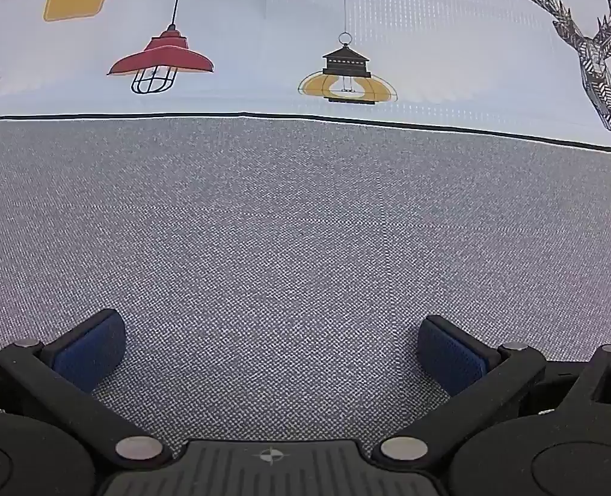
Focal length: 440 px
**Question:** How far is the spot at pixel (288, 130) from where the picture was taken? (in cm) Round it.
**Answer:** 26 centimeters

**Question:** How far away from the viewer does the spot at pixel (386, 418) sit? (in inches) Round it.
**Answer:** 5 inches

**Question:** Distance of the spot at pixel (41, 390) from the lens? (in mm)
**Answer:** 67 millimeters

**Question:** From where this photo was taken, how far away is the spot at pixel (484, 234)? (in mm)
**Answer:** 198 millimeters

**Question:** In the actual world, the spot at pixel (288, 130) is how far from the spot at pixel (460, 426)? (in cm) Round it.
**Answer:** 22 centimeters

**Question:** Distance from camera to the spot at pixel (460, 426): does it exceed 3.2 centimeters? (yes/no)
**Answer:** yes

